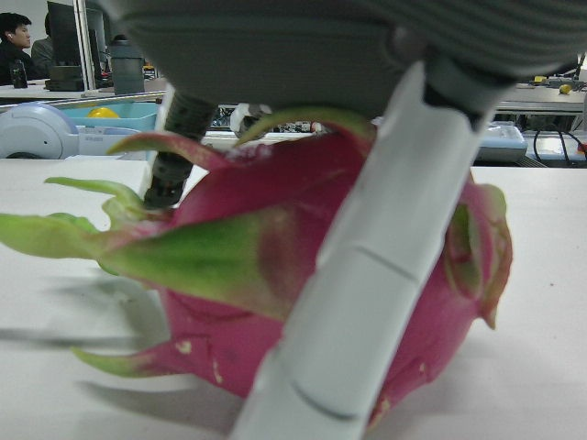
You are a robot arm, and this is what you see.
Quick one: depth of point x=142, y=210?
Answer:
17.5 cm
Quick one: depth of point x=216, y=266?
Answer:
10.3 cm
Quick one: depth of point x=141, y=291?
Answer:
24.0 cm
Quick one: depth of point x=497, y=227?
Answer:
12.7 cm
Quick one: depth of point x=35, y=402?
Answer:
16.4 cm
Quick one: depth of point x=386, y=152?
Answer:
7.0 cm
